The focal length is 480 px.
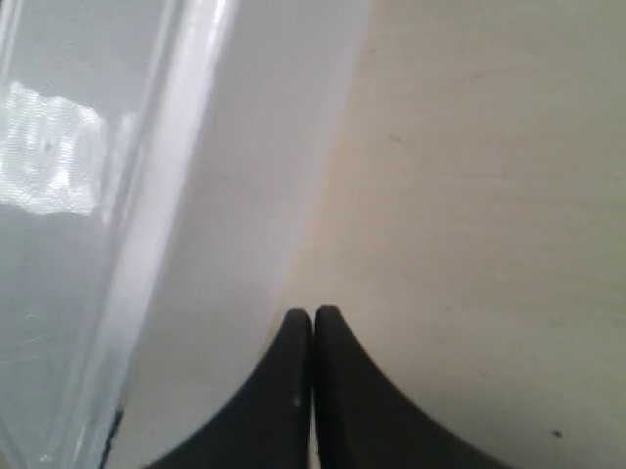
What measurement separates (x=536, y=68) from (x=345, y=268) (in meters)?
0.077

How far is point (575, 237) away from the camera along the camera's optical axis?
0.362 ft

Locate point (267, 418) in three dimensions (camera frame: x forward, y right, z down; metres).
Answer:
(0.071, -0.006, 0.030)

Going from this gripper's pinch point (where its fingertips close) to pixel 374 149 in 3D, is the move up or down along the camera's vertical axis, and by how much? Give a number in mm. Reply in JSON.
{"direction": "up", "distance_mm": 52}

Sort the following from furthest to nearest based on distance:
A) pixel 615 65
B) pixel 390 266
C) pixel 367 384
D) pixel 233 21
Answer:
pixel 233 21, pixel 390 266, pixel 615 65, pixel 367 384

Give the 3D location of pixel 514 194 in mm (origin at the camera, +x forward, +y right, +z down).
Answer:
(121, 50, -5)

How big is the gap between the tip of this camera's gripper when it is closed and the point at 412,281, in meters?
0.036

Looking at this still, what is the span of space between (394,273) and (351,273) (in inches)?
0.62

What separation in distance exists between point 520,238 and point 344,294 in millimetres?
56

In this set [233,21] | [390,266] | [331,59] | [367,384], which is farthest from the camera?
[233,21]

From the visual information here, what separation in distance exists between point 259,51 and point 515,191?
0.118 metres

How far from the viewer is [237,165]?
0.195 meters

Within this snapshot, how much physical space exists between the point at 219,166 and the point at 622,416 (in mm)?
158

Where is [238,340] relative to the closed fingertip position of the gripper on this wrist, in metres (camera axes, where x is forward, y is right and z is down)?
(0.064, -0.027, 0.016)

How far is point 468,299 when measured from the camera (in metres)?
0.126

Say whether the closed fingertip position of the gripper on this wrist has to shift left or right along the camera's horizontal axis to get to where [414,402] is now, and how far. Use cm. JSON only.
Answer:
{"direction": "right", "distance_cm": 2.9}

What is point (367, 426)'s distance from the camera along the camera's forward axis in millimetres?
69

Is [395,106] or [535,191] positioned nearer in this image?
[535,191]

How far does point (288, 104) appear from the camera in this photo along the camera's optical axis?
0.179 meters

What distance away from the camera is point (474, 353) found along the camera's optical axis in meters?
0.124

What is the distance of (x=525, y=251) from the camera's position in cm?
11.7

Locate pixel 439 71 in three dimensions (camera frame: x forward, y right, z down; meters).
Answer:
(0.138, 0.037, -0.041)

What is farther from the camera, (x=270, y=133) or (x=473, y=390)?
(x=270, y=133)

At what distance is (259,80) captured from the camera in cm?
19.1

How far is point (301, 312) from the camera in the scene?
0.371ft

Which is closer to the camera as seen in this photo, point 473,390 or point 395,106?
point 473,390

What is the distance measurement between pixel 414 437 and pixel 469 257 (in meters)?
0.069
